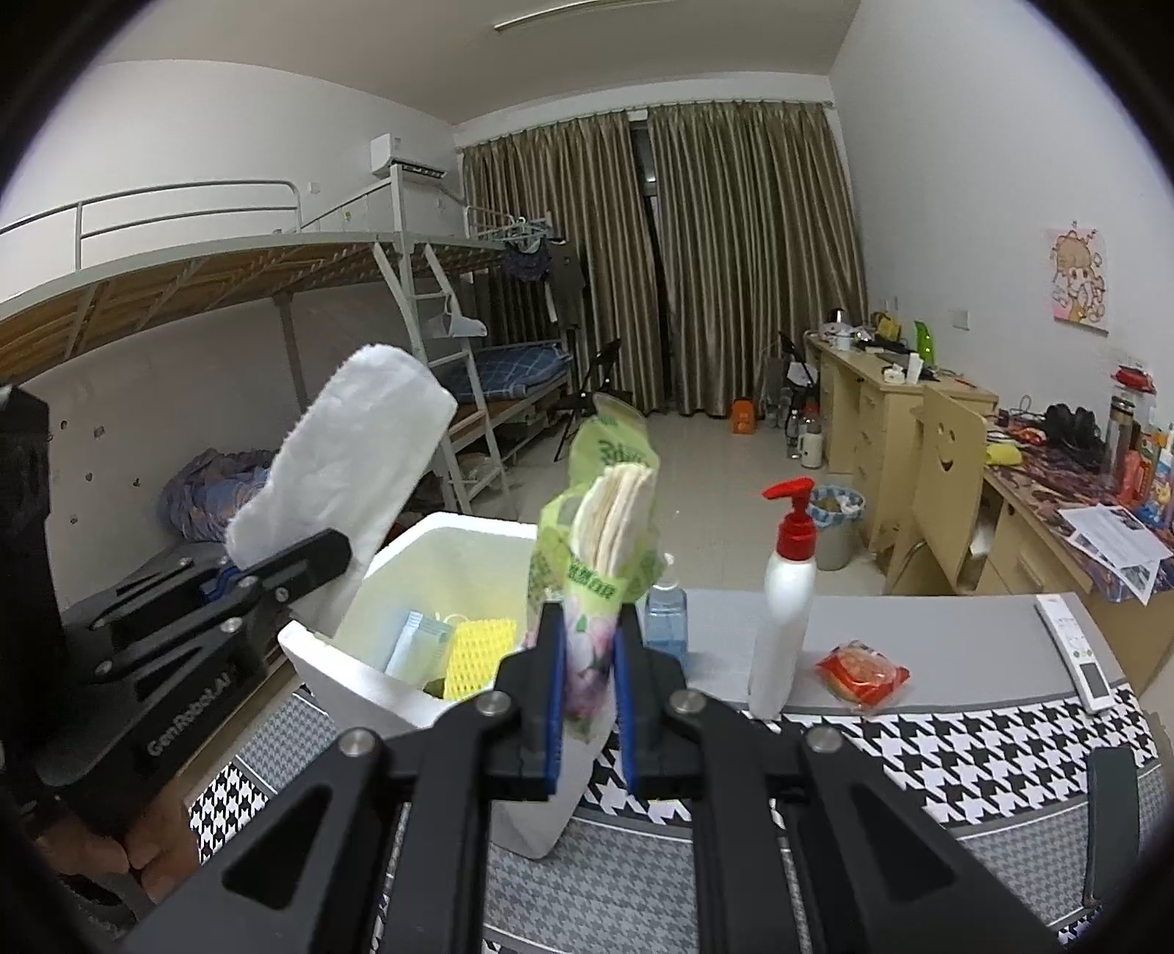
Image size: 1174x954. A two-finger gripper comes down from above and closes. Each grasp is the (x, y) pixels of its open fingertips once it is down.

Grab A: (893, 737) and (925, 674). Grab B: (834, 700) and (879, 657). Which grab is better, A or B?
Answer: B

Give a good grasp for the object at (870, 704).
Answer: [[820, 655], [892, 706]]

